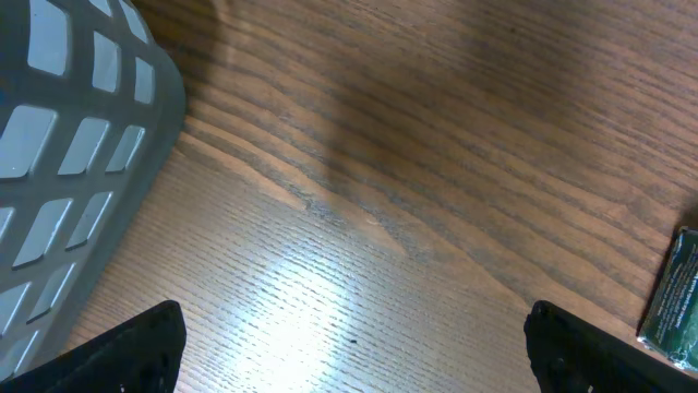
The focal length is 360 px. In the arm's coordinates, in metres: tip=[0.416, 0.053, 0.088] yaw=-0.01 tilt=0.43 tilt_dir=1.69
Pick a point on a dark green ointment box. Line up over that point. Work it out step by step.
Dark green ointment box: at (668, 336)
Where the gripper would land: (361, 253)
Error right in the picture ≈ 0.150 m
Error up in the picture ≈ -0.035 m
Picture right, in the arm's axes = (cos(yaw), sin(yaw)) = (cos(-0.01), sin(-0.01)) = (1.000, -0.010)
Picture up, in the arm's axes = (-sin(yaw), cos(yaw)) = (0.010, 1.000)
Move = error right × picture right + error up × picture up = 0.150 × (1.000, -0.010) + (-0.035) × (0.010, 1.000) = (0.150, -0.037) m
Target = tip + move = (0.416, 0.053) + (0.150, -0.037) = (0.566, 0.016) m
Length of the move = √(0.150² + (-0.037)²) = 0.154 m
Already lined up (within 0.02 m)? 0.154 ≥ 0.02, so no
